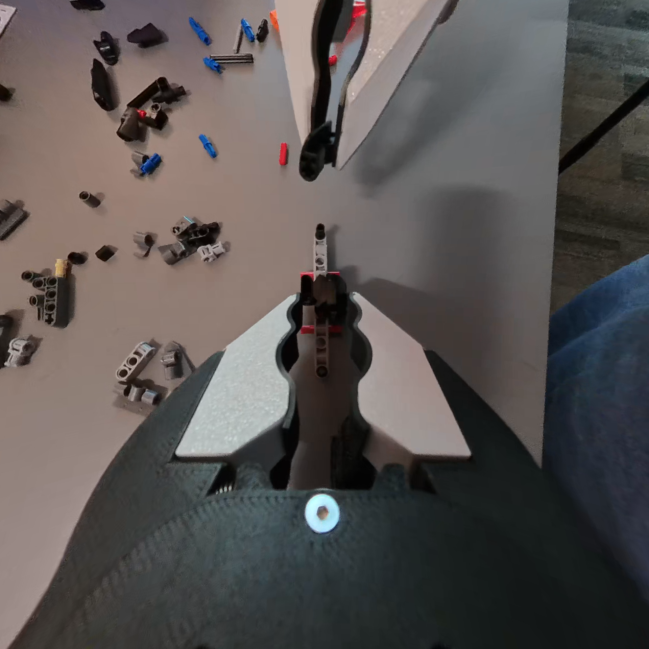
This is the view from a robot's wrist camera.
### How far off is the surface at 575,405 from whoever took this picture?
14.9 centimeters.

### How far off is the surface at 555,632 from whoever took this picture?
3.7 centimeters.

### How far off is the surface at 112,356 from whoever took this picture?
16.2 centimeters.

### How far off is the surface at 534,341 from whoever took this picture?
16.3 centimeters.

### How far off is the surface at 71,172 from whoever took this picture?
18.6 centimeters.

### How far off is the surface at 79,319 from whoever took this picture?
16.6 centimeters.

